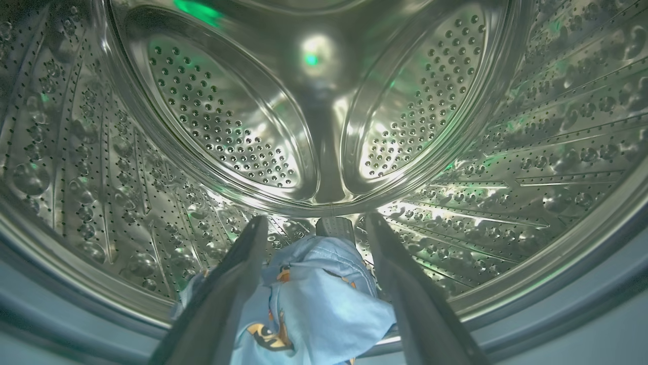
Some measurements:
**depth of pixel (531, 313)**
14.3 cm

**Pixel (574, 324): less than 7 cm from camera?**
No

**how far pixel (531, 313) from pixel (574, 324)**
2.2 cm

